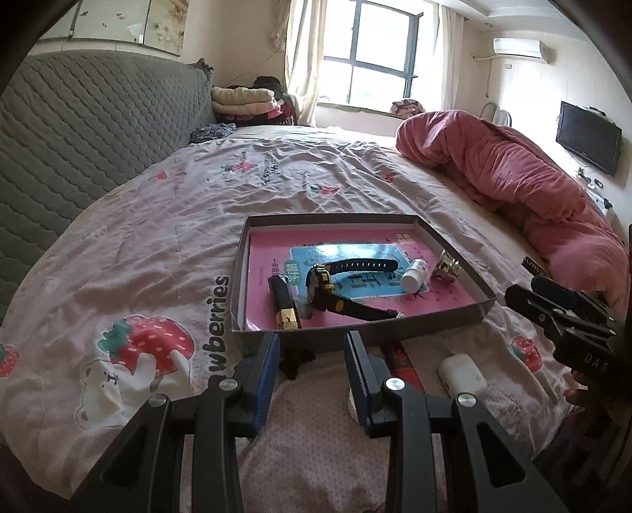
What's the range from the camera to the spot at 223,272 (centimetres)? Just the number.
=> 30.0
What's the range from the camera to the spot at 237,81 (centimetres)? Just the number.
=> 192.3
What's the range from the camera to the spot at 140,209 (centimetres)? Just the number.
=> 41.0
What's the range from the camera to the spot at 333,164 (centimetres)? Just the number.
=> 65.2
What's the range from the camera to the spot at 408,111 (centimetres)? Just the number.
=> 235.7
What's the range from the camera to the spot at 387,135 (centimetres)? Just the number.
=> 262.3
